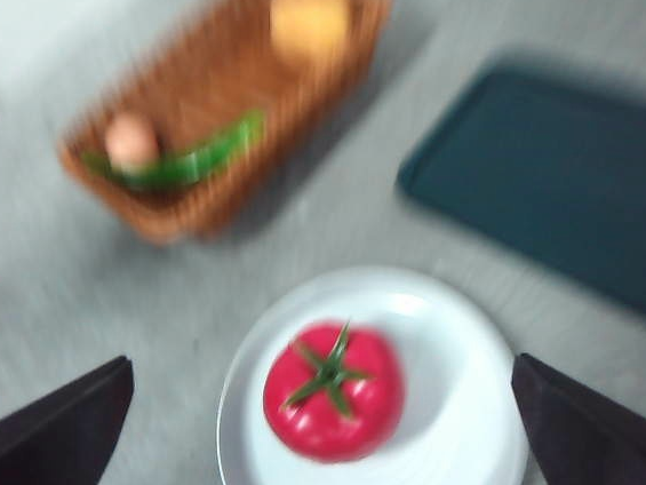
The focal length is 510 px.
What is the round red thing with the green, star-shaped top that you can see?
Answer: A tomato.
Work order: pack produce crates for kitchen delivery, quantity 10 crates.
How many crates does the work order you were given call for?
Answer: The work order calls for 10 crates.
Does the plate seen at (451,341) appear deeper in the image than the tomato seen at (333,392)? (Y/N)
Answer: Y
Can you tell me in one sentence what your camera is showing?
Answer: A red tomato sits on a white plate on a grey surface, with a brown basket and a dark flat object nearby.
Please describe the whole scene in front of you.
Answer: A white plate holding a red tomato with a green stem is on a grey surface, between the two dark fingers of my gripper. Behind it is a blurry brown basket containing a long green item, a small pinkish-brown round item and a yellow-orange item. A dark, flat object with rounded corners lies off to the right.
